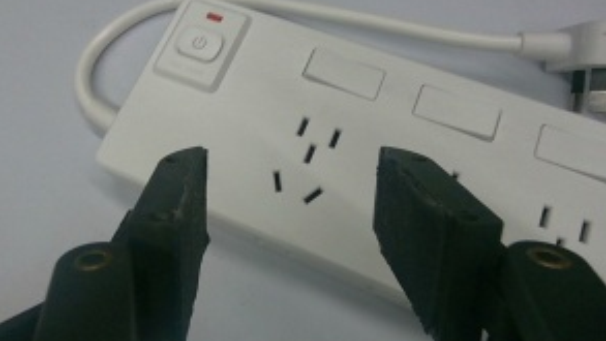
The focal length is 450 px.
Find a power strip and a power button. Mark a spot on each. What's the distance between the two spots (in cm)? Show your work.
Power strip: pixel (263, 89), depth: about 17.6 cm
Power button: pixel (199, 44), depth: about 18.3 cm
Difference across the image: about 3.2 cm
Depth difference = 18.3 - 17.6 = 0.7 cm
Distance = sqrt(difference across the image^2 + depth difference^2) = sqrt(3.2^2 + 0.7^2) = 3.3 cm
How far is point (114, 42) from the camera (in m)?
0.218
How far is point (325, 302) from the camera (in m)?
0.170
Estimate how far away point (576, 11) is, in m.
0.204
